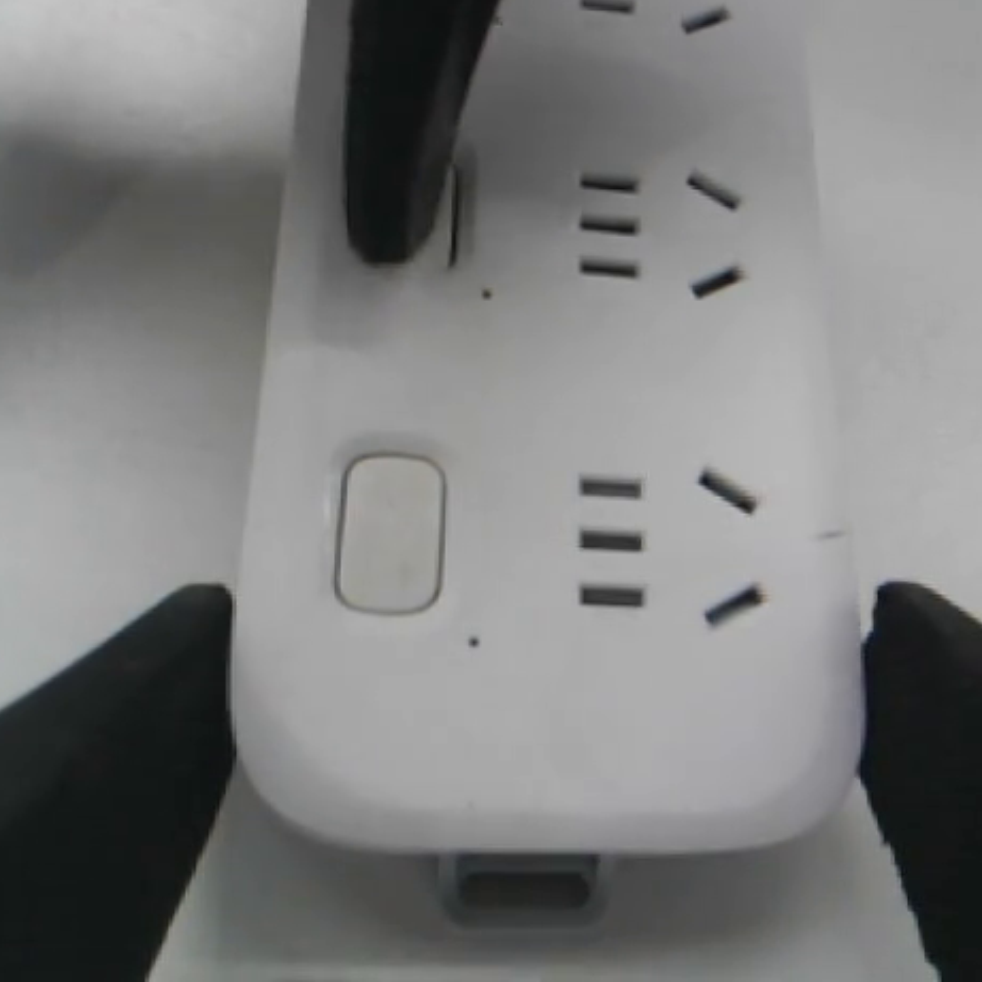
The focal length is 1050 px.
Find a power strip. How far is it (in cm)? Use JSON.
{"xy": [546, 620], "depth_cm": 11.5}
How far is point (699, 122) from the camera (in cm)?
14.5
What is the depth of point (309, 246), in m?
0.13
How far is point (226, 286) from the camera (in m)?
0.15
